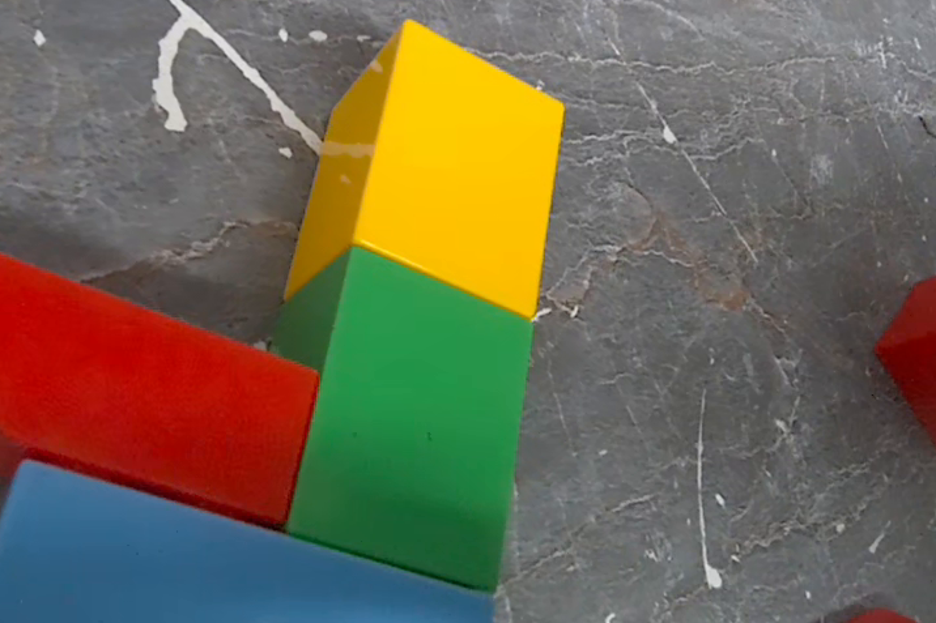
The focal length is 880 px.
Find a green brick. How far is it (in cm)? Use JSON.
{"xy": [409, 461], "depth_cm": 12.1}
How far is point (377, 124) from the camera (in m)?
0.134
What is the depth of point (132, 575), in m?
0.100
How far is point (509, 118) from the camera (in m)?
0.144
